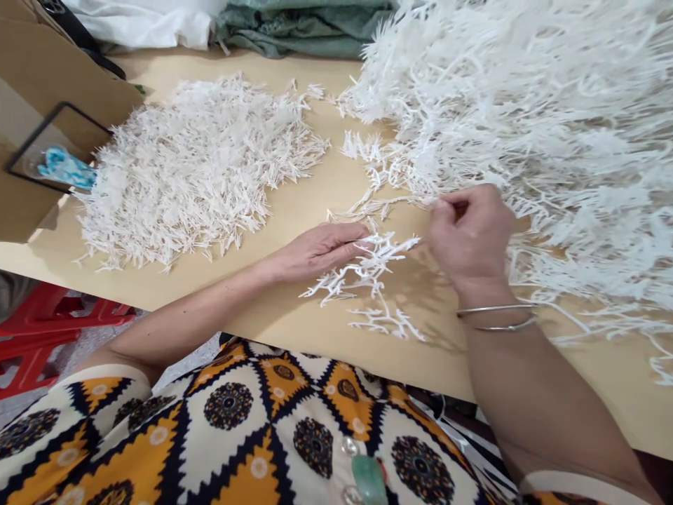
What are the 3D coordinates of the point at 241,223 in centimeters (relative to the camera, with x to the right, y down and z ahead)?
(-13.6, -5.5, 29.2)

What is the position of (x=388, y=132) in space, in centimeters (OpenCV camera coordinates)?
(6.8, -23.2, 35.7)

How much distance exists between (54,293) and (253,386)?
95.9cm

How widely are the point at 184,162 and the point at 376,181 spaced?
10.89 inches

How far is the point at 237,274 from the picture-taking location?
24.5 centimetres

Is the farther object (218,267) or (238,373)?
(218,267)

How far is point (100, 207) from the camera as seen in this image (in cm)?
25.5

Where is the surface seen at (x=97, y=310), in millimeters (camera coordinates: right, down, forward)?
(-1025, 337, 704)

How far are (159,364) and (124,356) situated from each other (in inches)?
1.58

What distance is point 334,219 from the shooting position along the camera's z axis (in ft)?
1.047

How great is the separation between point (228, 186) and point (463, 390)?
443 mm

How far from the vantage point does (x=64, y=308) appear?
0.789m

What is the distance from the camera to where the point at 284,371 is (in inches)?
8.84

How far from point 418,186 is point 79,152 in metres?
0.516

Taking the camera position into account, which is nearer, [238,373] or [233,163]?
[238,373]

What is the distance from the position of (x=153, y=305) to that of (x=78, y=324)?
813 millimetres

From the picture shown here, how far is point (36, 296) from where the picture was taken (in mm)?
462

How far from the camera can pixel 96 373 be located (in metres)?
0.151

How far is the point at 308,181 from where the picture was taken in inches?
12.79

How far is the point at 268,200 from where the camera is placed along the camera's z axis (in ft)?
1.017
